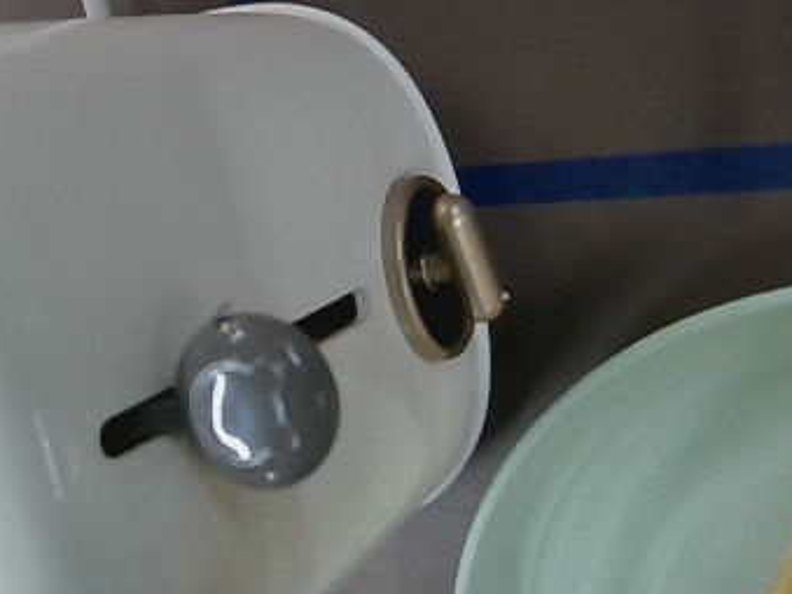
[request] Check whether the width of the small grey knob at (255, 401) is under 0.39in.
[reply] No
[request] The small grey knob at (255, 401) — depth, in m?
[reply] Around 0.143m
